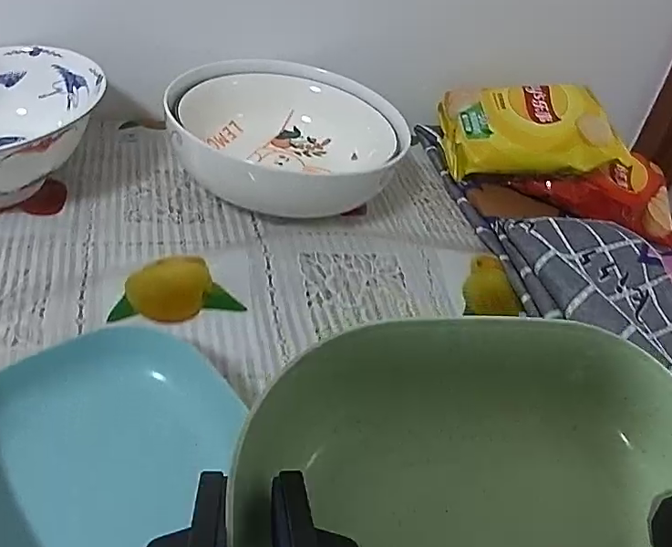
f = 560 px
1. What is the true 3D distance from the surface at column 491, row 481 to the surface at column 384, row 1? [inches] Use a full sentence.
Going straight from the surface at column 491, row 481 to the surface at column 384, row 1 covers 18.9 inches.
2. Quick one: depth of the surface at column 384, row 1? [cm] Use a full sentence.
The camera sees the surface at column 384, row 1 at a depth of 50.0 centimetres.
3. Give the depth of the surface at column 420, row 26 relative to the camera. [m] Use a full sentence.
The distance between the lens and the surface at column 420, row 26 is 0.528 metres.
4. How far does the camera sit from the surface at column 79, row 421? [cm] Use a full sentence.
The surface at column 79, row 421 appears at a camera distance of 25.7 centimetres.
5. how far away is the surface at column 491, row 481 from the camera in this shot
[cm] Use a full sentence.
From the lens, the surface at column 491, row 481 is about 14.3 centimetres away.
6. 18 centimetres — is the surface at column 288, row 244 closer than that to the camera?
No
